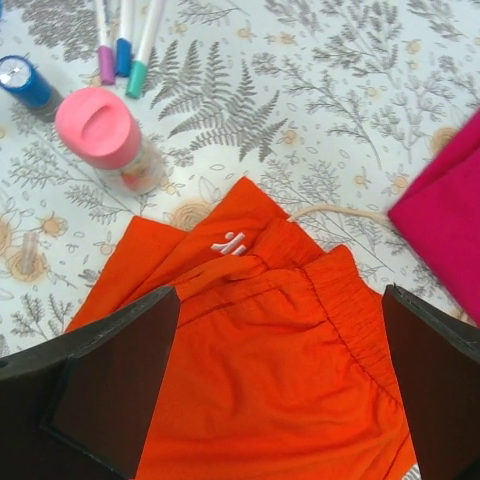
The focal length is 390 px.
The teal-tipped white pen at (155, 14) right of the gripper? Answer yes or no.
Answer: No.
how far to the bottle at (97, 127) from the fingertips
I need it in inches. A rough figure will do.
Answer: Estimated at 6 inches.
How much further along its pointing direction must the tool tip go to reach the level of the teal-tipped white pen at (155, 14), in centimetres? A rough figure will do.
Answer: About 31 centimetres, forward only.
